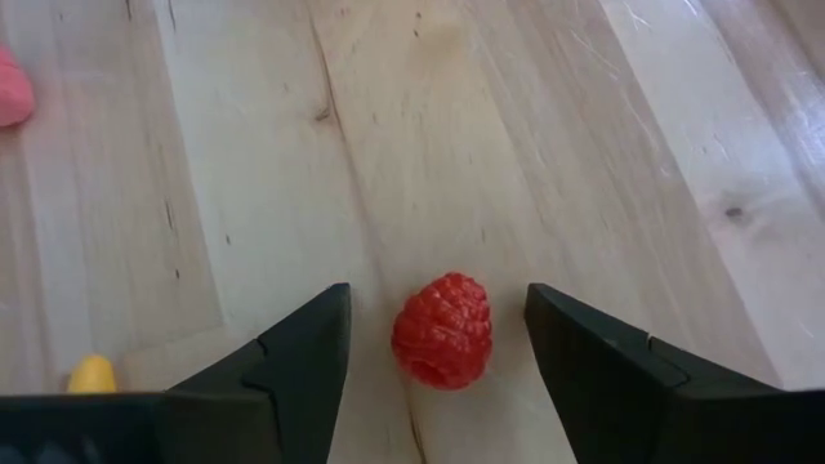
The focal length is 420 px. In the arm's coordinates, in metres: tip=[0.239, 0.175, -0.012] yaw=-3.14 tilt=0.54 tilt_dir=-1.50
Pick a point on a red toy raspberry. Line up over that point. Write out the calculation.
Red toy raspberry: pixel (441, 330)
Spot straight below the gripper: (449, 302)
Gap right in the picture ≈ -0.002 m
Gap up in the picture ≈ -0.006 m
Picture right, in the arm's axes = (cos(yaw), sin(yaw)) = (cos(-3.14), sin(-3.14)) = (-1.000, -0.002)
Picture up, in the arm's axes = (-sin(yaw), cos(yaw)) = (0.002, -1.000)
Move = gap right * picture right + gap up * picture up = -0.002 * (-1.000, -0.002) + (-0.006) * (0.002, -1.000) = (0.002, 0.006) m
New position = tip + move = (0.239, 0.175) + (0.002, 0.006) = (0.241, 0.181) m
Length of the move = sqrt(0.002^2 + 0.006^2) = 0.006 m
Lined up before moving (within 0.02 m)? 0.006 < 0.02, so yes
